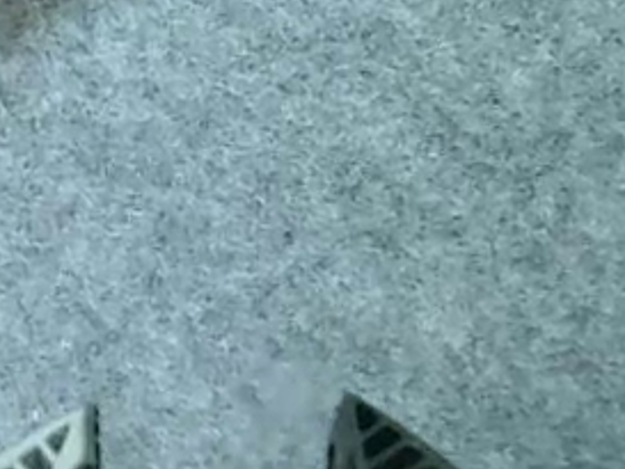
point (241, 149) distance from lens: 9.0 inches
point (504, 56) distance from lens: 9.1 inches
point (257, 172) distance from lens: 8.9 inches
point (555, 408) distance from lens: 8.4 inches
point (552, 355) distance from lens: 8.5 inches
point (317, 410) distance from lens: 8.4 inches
